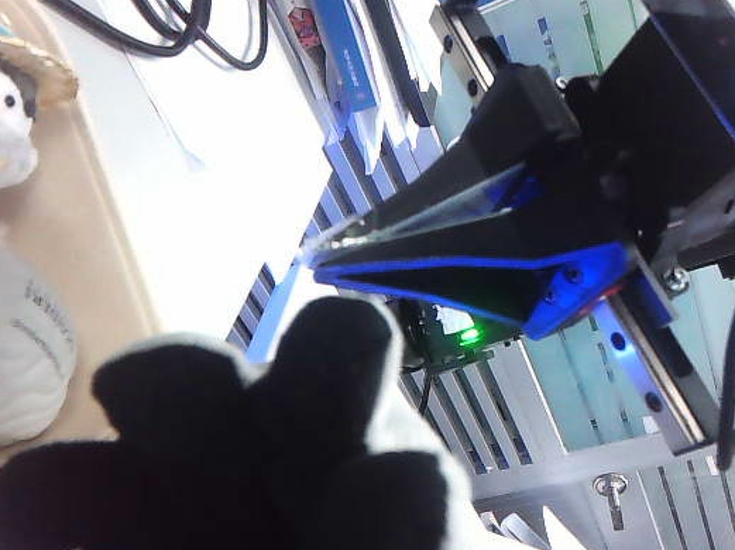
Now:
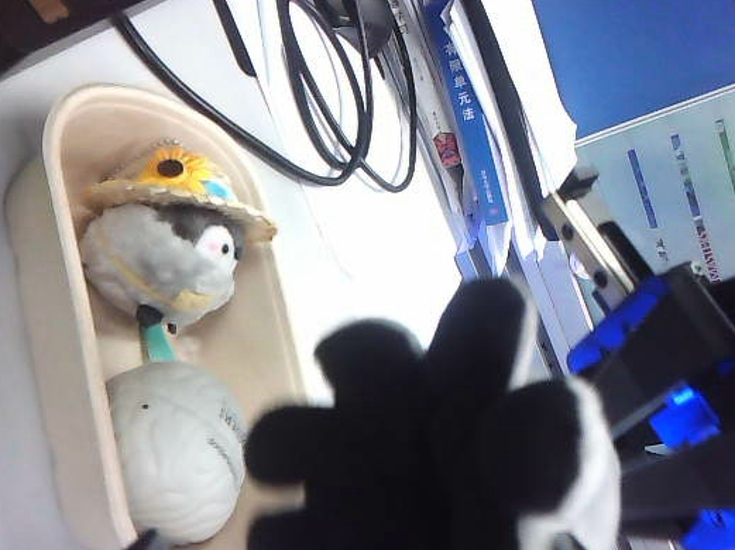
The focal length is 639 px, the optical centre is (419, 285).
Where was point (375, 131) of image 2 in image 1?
[217, 1]
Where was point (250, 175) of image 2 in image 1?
[43, 22]
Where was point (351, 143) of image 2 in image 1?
[186, 9]
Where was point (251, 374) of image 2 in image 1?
[74, 258]
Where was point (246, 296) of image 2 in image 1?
[55, 171]
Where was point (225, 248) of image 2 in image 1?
[9, 101]
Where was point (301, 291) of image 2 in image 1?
[137, 174]
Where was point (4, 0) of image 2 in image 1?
out of view
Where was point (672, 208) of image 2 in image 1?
hidden
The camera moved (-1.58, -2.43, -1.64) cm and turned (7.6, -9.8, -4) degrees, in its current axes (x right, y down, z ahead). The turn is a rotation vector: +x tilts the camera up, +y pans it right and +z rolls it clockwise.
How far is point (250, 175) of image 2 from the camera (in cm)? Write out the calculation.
Same point in image 1: (43, 22)
Lens distortion: small
Corrected for the turn = (43, 22) rotated by (-7.6, 9.8, 4) degrees = (204, 113)
Disparity in y = 113 − 175 = -62 px
Pixels from centre = 113 − 285 = -172 px
Depth = (focal length × move down − pixels from centre × move ahead) / disparity = (639 × (-2.43) − (-172) × (-1.64)) / (-62) = (-1552.77 − 282.08) / (-62) = -1834.85 / (-62) = 29.6 cm
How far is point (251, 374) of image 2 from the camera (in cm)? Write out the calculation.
Same point in image 1: (74, 258)
Lens distortion: small
Corrected for the turn = (74, 258) rotated by (-7.6, 9.8, 4) degrees = (204, 323)
Disparity in y = 323 − 374 = -51 px
Pixels from centre = 323 − 285 = 38 px
Depth = (focal length × move down − pixels from centre × move ahead) / disparity = (639 × (-2.43) − 38 × (-1.64)) / (-51) = (-1552.77 − (-62.32)) / (-51) = -1490.45 / (-51) = 29.2 cm
